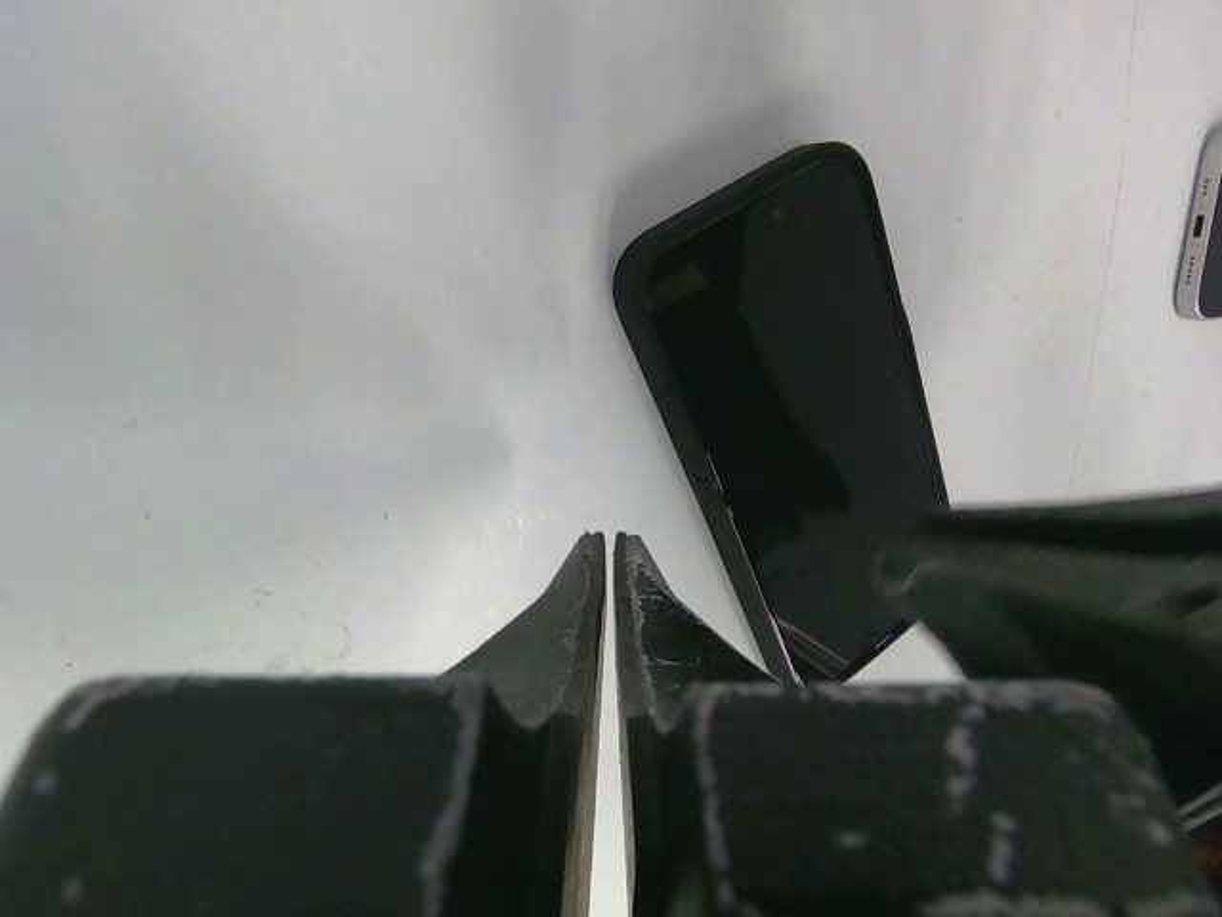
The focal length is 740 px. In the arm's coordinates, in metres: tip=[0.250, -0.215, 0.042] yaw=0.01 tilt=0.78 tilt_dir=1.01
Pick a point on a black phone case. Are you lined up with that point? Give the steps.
Black phone case: at (634, 266)
Spot straight below the gripper: (536, 507)
Offset right in the picture: about 0.024 m
Offset up in the picture: about 0.056 m
Picture right, in the arm's axes = (cos(yaw), sin(yaw)) = (cos(0.01), sin(0.01)) = (1.000, 0.010)
Picture up, in the arm's axes = (-sin(yaw), cos(yaw)) = (-0.010, 1.000)
Move = offset right * picture right + offset up * picture up = 0.024 * (1.000, 0.010) + 0.056 * (-0.010, 1.000) = (0.023, 0.056) m
Target = tip + move = (0.250, -0.215) + (0.023, 0.056) = (0.273, -0.159) m
Length of the move = sqrt(0.023^2 + 0.056^2) = 0.061 m
Lined up (within 0.02 m)? 0.061 >= 0.02, so no
